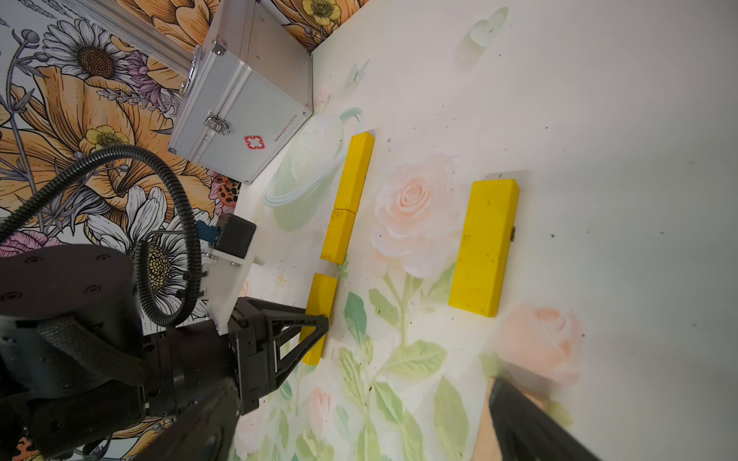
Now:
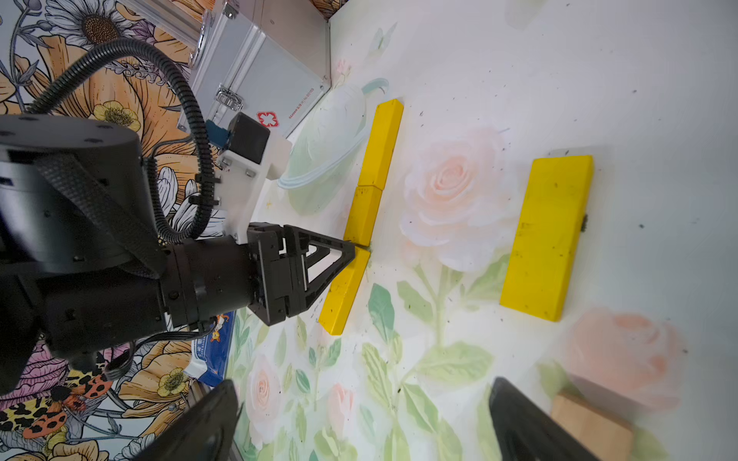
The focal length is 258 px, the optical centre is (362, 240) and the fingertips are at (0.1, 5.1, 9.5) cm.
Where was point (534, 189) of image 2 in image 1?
[472, 207]
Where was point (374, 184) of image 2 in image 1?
[348, 208]
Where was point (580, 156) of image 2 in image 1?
[506, 180]
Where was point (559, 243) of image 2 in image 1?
[491, 251]
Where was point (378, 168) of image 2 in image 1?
[351, 193]
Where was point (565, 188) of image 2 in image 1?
[495, 205]
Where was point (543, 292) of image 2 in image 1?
[480, 292]
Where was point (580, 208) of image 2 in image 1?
[508, 221]
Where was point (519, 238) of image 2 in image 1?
[462, 248]
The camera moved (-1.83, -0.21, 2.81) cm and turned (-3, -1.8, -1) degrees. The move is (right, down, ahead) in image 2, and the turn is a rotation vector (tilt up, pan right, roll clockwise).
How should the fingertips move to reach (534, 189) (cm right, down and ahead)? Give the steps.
In image 1: (472, 207)
Lens distortion: small
Without the rotation = (472, 207) rotated by (3, 1.8, 1) degrees = (483, 195)
Shift in x = 483 − 534 = -51 px
Pixels from centre = 483 − 362 = 121 px
Depth = (focal length × move right − pixels from centre × move ahead) / shift = (258 × (-1.83) − 121 × 2.81) / (-51) = (-472.14 − 340.01) / (-51) = -812.15 / (-51) = 15.9 cm
Right of the camera ≈ 10.6 cm
Down from the camera ≈ -2.9 cm
Offset = (right, down, depth) − fingertips = (10.6, -2.9, 15.9) − (0.1, 5.1, 9.5) = (10.5, -8.0, 6.4) cm
If I closed now, would that point be between the fingertips? no
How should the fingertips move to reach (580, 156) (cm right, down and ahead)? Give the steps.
In image 1: (506, 180)
Lens distortion: small
Without the rotation = (506, 180) rotated by (3, 1.8, 1) degrees = (520, 167)
Shift in x = 520 − 580 = -60 px
Pixels from centre = 520 − 362 = 158 px
Depth = (focal length × move right − pixels from centre × move ahead) / shift = (258 × (-1.83) − 158 × 2.81) / (-60) = (-472.14 − 443.98) / (-60) = -916.12 / (-60) = 15.3 cm
Right of the camera ≈ 13.0 cm
Down from the camera ≈ -4.6 cm
Offset = (right, down, depth) − fingertips = (13.0, -4.6, 15.3) − (0.1, 5.1, 9.5) = (12.9, -9.7, 5.8) cm
If I closed now, would that point be between the fingertips? no
